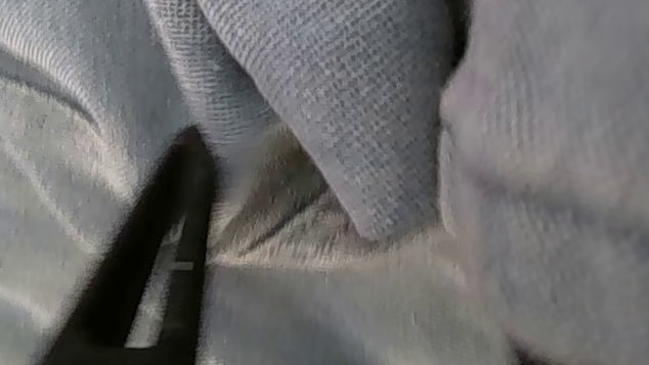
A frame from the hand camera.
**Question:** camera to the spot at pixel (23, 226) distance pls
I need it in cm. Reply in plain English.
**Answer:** Approximately 23.7cm.

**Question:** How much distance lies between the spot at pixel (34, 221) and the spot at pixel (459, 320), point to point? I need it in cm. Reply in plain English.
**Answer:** It comes to 15.6cm.

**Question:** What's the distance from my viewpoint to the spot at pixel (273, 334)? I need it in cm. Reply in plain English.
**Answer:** About 19.3cm.

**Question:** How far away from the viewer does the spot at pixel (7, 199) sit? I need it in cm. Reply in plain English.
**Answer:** About 23.7cm from the camera.

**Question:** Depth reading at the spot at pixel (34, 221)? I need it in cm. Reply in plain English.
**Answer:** I'd estimate 23.4cm.

